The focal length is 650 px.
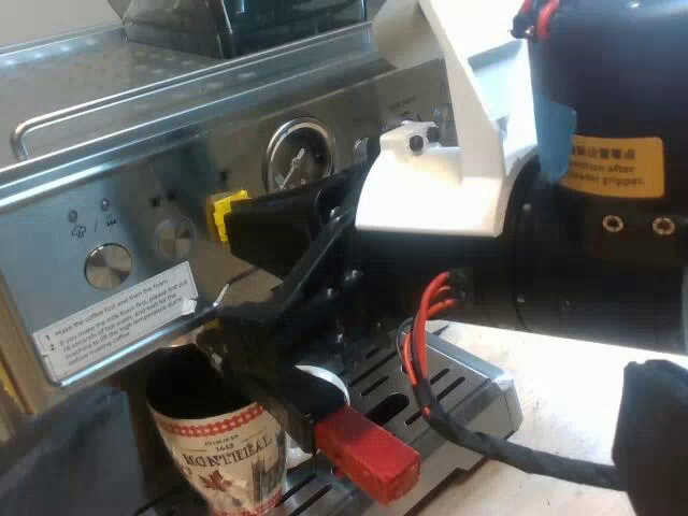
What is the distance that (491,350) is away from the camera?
1.992 ft

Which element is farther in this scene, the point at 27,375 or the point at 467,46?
the point at 27,375

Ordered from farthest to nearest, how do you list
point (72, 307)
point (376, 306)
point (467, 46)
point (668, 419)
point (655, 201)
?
point (72, 307), point (376, 306), point (467, 46), point (655, 201), point (668, 419)

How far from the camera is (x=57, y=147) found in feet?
0.781

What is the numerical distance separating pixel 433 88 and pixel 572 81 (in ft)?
0.688

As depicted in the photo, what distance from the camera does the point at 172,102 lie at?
0.267 m

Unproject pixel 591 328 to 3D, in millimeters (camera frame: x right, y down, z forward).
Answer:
(69, 16, 190)

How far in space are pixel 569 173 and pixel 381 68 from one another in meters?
0.177

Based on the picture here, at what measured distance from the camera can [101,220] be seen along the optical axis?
0.833 ft

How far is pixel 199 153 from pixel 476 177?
126 mm

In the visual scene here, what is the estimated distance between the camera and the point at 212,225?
0.949 feet

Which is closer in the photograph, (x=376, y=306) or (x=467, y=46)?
(x=467, y=46)

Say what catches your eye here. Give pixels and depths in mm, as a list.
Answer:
- yellow warning label (613, 165): 160 mm
- holder (366, 457): 267 mm
- white angular bracket (430, 188): 210 mm
- mug (215, 441): 359 mm

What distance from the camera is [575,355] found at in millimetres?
592

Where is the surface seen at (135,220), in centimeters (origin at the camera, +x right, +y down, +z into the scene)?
(-8.7, -2.2, 26.4)

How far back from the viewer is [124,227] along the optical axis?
0.261 metres

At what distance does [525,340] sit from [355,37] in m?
0.375

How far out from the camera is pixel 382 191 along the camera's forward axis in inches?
8.58
